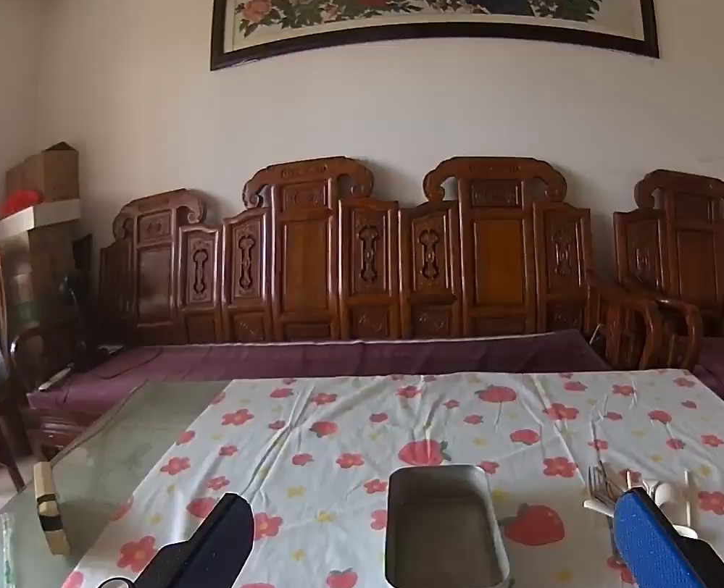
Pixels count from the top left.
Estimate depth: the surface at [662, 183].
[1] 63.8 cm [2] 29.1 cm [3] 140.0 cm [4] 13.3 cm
[3] 140.0 cm
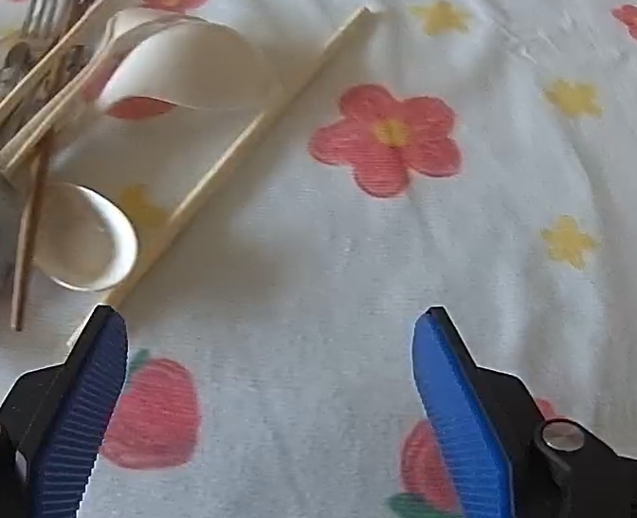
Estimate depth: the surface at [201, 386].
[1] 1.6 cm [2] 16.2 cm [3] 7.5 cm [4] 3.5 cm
[2] 16.2 cm
